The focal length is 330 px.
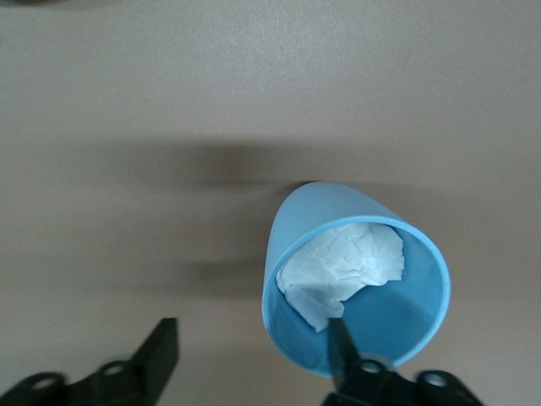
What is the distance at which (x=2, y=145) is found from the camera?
20.9 cm

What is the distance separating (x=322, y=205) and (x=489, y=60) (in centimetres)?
15.4

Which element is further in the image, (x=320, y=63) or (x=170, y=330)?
(x=320, y=63)

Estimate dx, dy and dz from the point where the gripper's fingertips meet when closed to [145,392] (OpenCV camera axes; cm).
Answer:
(-3.5, 0.4, -4.8)

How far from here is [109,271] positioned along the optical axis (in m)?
0.240

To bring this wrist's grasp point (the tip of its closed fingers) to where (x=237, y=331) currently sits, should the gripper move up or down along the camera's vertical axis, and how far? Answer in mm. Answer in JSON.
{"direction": "down", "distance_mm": 37}

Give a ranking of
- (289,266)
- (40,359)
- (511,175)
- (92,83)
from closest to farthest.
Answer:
(289,266) < (92,83) < (511,175) < (40,359)

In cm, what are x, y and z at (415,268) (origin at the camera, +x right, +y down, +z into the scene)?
(7.0, 3.0, 16.0)

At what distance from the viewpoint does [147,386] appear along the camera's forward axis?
0.117 metres

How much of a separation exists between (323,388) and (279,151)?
20.9 cm

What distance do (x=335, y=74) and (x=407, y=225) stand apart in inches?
4.77

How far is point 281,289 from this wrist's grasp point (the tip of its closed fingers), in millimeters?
26

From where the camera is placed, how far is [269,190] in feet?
0.741

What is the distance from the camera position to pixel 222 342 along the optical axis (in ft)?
0.865

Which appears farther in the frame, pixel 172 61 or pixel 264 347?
pixel 264 347

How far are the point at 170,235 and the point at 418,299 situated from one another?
0.164 metres

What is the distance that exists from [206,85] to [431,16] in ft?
0.470

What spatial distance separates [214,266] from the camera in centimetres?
24.2

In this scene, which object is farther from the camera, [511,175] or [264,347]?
[264,347]

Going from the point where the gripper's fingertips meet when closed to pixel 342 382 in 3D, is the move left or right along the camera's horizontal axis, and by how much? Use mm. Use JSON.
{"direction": "right", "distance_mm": 33}

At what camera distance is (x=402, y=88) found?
20.9 cm

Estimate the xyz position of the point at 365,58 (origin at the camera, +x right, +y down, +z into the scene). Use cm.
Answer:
(5.7, -9.2, 20.2)

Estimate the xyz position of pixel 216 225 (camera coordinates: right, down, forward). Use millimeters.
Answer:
(-40, 13, 232)

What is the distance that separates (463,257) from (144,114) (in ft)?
0.822

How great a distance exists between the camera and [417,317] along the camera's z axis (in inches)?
5.98

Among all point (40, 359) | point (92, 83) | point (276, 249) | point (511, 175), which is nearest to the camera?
point (276, 249)

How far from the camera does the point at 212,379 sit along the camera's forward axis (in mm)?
275
